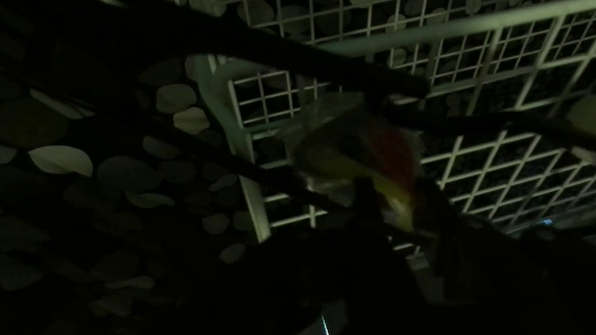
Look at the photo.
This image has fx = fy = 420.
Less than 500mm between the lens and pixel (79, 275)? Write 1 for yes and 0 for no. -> 0
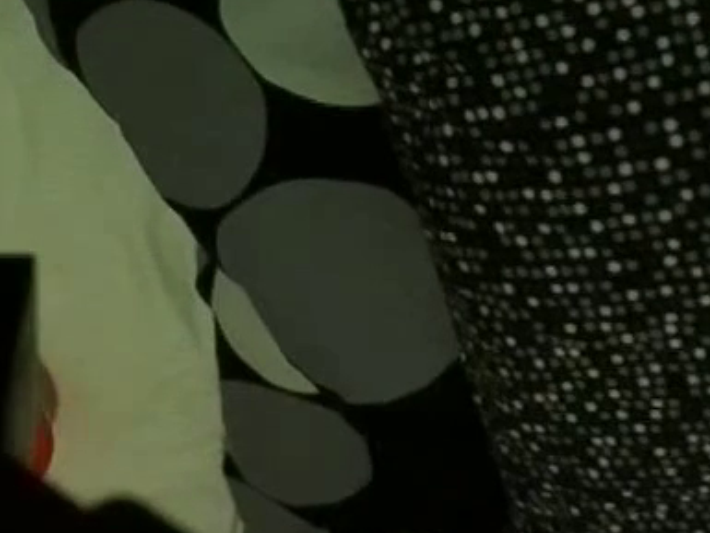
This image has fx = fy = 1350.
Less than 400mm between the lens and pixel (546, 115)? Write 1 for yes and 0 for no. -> 0
